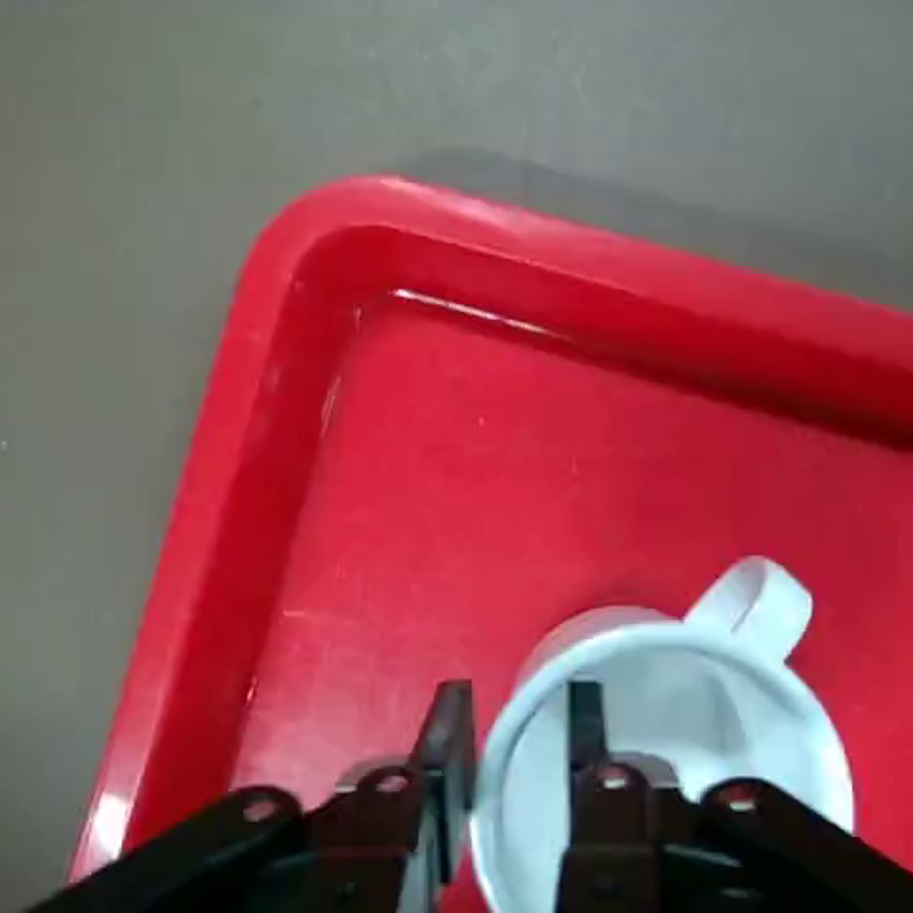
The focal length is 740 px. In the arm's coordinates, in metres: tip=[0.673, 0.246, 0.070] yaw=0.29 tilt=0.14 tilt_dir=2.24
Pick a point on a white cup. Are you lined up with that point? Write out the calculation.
White cup: pixel (700, 689)
Where the gripper would land: (525, 717)
Offset right in the picture ~ 0.042 m
Offset up in the picture ~ -0.003 m
Picture right, in the arm's axes = (cos(yaw), sin(yaw)) = (cos(0.29), sin(0.29)) = (0.958, 0.286)
Picture up, in the arm's axes = (-sin(yaw), cos(yaw)) = (-0.286, 0.958)
Move = offset right * picture right + offset up * picture up = 0.042 * (0.958, 0.286) + (-0.003) * (-0.286, 0.958) = (0.041, 0.009) m
Goal = tip + move = (0.673, 0.246) + (0.041, 0.009) = (0.714, 0.255) m
Length of the move = sqrt(0.041**2 + 0.009**2) = 0.042 m
Lined up (within 0.02 m)? 0.042 >= 0.02, so no
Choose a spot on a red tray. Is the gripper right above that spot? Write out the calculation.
Red tray: pixel (489, 419)
Where the gripper would land: (525, 717)
Offset right in the picture ~ -0.016 m
Offset up in the picture ~ 0.068 m
Picture right, in the arm's axes = (cos(yaw), sin(yaw)) = (cos(0.29), sin(0.29)) = (0.958, 0.286)
Picture up, in the arm's axes = (-sin(yaw), cos(yaw)) = (-0.286, 0.958)
Move = offset right * picture right + offset up * picture up = -0.016 * (0.958, 0.286) + 0.068 * (-0.286, 0.958) = (-0.035, 0.061) m
Goal = tip + move = (0.673, 0.246) + (-0.035, 0.061) = (0.638, 0.307) m
Length of the move = sqrt((-0.035)**2 + 0.061**2) = 0.070 m
Lined up (within 0.02 m)? 0.070 >= 0.02, so no
